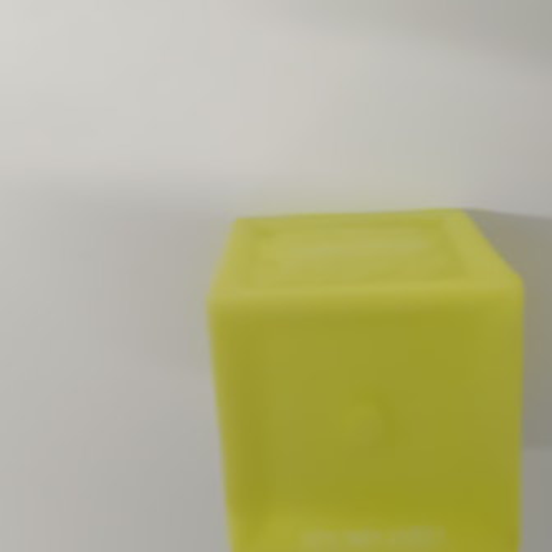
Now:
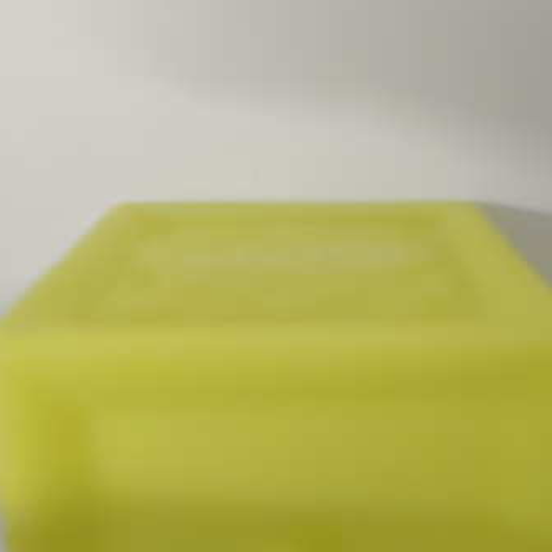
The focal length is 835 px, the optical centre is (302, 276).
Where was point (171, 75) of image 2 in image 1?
[268, 135]
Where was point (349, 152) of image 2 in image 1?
[383, 180]
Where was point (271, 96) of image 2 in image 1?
[333, 146]
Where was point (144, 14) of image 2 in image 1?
[251, 98]
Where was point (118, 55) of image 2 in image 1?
[234, 124]
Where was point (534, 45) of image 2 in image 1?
[500, 108]
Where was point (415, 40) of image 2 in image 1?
[424, 108]
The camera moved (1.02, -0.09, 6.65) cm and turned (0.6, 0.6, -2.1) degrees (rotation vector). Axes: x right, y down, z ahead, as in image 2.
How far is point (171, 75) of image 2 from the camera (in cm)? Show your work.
In image 1: (268, 135)
Lens distortion: small
Corrected for the turn = (268, 135) rotated by (-0.6, -0.6, 2.1) degrees = (264, 143)
Disparity in x = 264 - 171 = 93 px
Pixels from centre = 264 - 302 = -38 px
Depth = (focal length * move right - pixels from centre * move ahead) / disparity = (835 * 1.02 - (-38) * 6.65) / 93 = (851.7 - (-252.7)) / 93 = 1104.4 / 93 = 11.9 cm
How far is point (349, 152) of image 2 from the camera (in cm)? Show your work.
In image 1: (383, 180)
Lens distortion: small
Corrected for the turn = (383, 180) rotated by (-0.6, -0.6, 2.1) degrees = (377, 192)
Disparity in y = 192 - 152 = 40 px
Pixels from centre = 192 - 276 = -84 px
Depth = (focal length * move down - pixels from centre * move ahead) / disparity = (835 * (-0.09) - (-84) * 6.65) / 40 = (-75.15 - (-558.6)) / 40 = 483.45 / 40 = 12.1 cm
